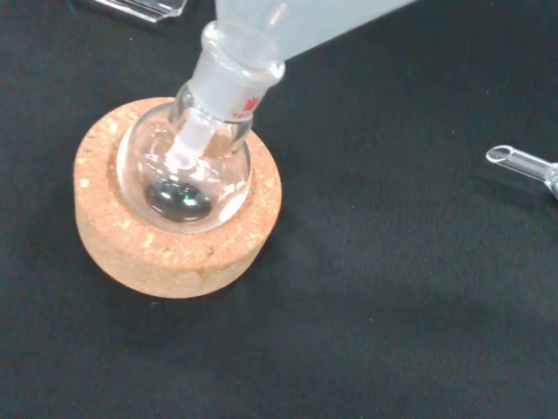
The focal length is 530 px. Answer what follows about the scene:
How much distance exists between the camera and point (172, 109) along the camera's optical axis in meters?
0.179

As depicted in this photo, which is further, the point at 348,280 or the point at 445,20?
the point at 445,20

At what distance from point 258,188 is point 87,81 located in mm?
102

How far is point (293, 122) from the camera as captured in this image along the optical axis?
0.277 meters

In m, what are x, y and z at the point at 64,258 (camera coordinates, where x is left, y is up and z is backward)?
(0.082, -0.018, -0.203)

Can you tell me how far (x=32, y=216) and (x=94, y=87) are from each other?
2.84 inches

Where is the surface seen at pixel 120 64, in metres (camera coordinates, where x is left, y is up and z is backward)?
(0.078, 0.071, -0.260)

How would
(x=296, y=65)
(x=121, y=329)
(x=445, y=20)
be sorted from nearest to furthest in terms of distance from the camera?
(x=121, y=329) → (x=296, y=65) → (x=445, y=20)

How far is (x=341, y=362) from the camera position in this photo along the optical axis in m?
0.216

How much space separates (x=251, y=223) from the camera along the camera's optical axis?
0.667ft

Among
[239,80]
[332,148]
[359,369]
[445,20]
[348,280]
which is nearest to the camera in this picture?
[239,80]

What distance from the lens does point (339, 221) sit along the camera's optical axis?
0.253m

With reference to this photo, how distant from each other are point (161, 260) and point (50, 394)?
2.22 inches

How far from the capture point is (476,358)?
0.238m

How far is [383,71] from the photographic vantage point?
0.321 meters

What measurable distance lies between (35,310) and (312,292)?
0.108 metres

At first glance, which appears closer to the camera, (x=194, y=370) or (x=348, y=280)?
(x=194, y=370)

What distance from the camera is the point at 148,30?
27.7 cm

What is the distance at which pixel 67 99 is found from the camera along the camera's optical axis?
0.240m

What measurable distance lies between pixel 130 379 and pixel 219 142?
0.089 metres

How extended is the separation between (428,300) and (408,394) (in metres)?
0.046

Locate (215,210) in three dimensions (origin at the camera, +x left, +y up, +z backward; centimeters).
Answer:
(2.4, 0.0, -19.3)

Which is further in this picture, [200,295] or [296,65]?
[296,65]
